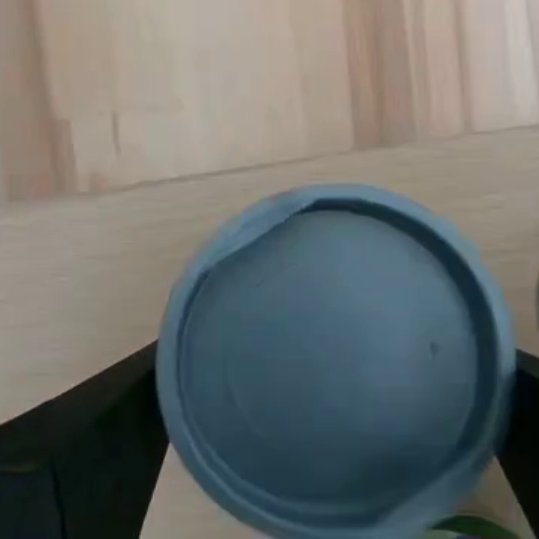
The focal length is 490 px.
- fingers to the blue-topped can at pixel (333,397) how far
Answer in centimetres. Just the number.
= 2.4
